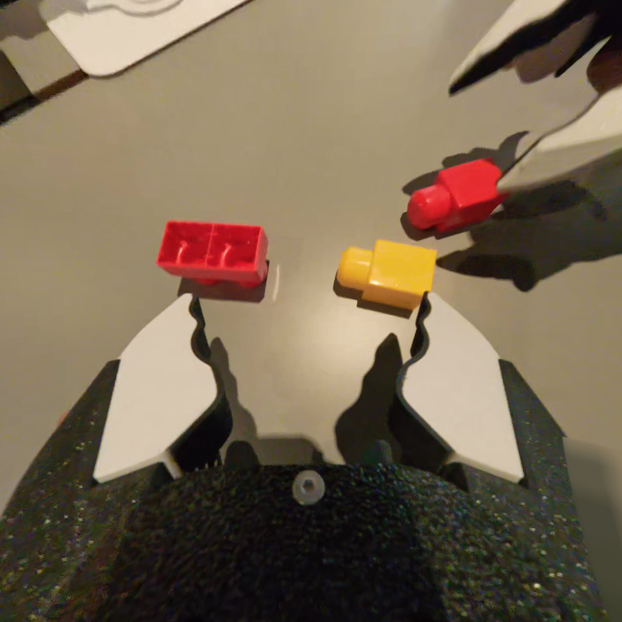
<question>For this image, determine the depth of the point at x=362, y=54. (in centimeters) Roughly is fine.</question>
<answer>26 centimeters</answer>
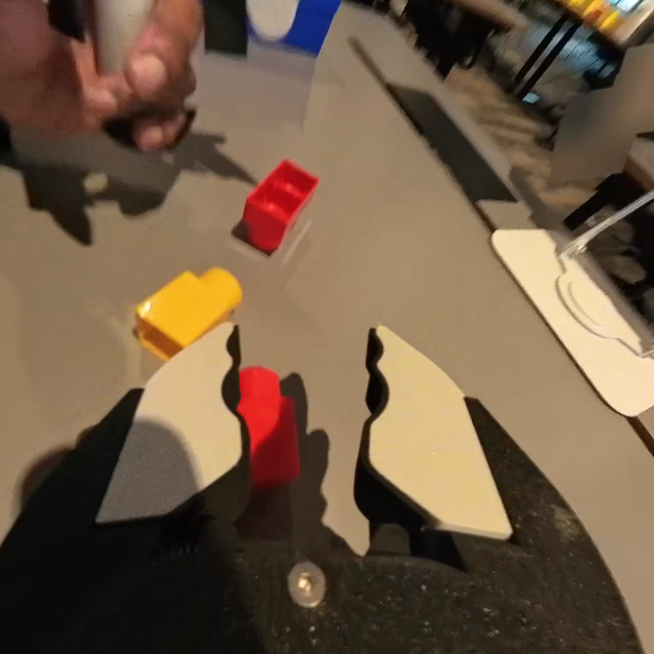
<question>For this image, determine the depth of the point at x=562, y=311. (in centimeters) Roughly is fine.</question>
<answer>37 centimeters</answer>
